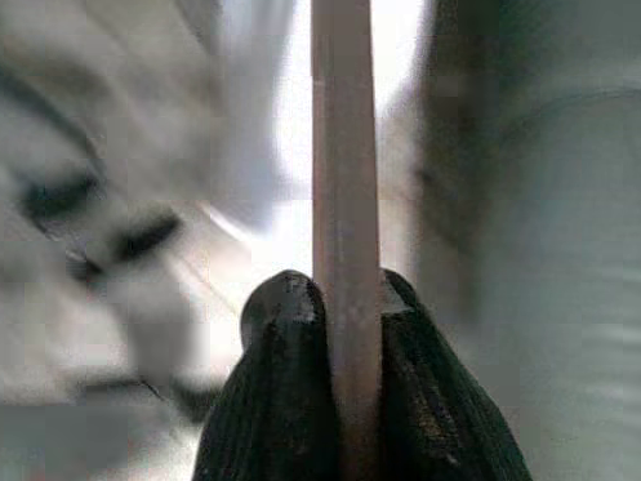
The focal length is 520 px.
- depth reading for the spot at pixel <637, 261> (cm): 43.3
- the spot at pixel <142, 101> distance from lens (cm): 92.0
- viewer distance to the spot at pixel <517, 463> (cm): 6.2
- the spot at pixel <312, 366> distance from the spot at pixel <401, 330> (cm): 1.3
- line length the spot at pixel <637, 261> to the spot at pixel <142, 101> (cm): 80.2
